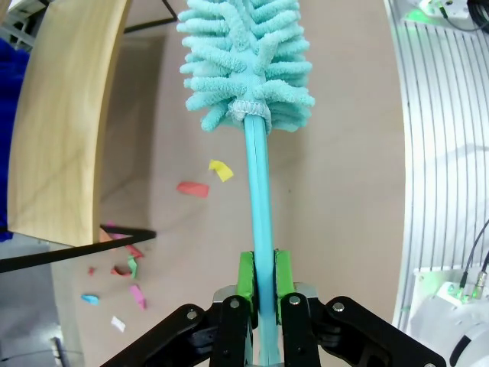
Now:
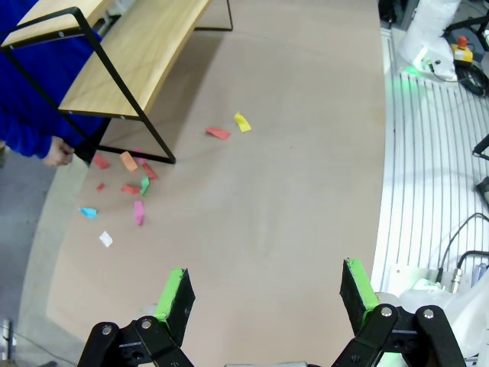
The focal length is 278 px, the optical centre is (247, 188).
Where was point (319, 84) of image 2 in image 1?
[311, 83]
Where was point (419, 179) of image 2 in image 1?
[442, 165]
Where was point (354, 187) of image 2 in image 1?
[372, 230]
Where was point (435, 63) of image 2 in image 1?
[446, 4]
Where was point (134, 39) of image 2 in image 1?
[46, 112]
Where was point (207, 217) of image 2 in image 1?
[210, 293]
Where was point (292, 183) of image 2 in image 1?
[297, 239]
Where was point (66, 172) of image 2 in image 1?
hidden
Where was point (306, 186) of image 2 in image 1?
[315, 241]
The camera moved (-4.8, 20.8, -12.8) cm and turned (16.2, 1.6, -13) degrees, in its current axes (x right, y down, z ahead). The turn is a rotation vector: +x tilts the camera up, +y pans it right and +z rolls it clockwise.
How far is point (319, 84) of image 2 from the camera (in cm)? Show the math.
In image 1: (311, 83)
Lens distortion: too large to triangulate
Depth ≈ 56.8 cm
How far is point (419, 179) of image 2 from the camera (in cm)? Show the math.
In image 1: (442, 165)
Lens distortion: too large to triangulate
Depth ≈ 62.0 cm
